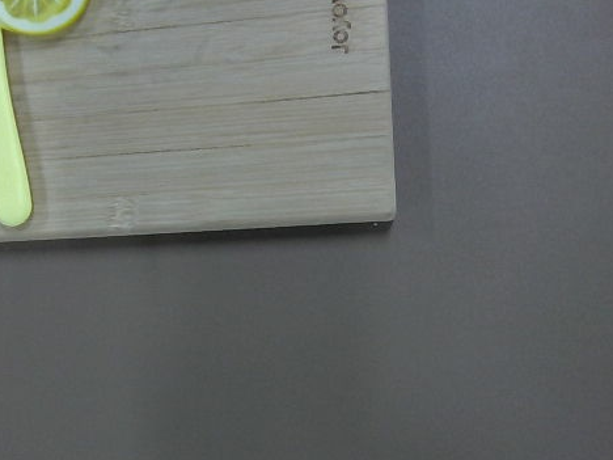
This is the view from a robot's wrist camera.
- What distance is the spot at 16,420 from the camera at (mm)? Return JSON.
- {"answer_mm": 334}
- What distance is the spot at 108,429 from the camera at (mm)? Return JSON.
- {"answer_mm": 327}
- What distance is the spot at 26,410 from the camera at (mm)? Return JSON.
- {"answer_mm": 333}
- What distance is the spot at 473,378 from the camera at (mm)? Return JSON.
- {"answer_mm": 306}
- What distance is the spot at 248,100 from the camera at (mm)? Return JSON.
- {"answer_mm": 318}
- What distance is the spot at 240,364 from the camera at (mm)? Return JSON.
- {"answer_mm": 321}
